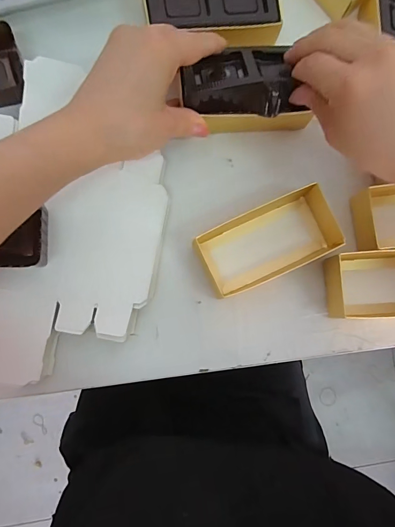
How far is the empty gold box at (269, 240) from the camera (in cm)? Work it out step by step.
Endpoints: (205, 270), (332, 213)
Real size ≈ 12.2 cm
Size in pixels = √((332 − 205)² + (270 − 213)²) = 139 px
Focal length ≈ 350 px
Distance from the camera = focal length × real size / size in pixels = 350 × 12.2 / 139 = 30.7 cm
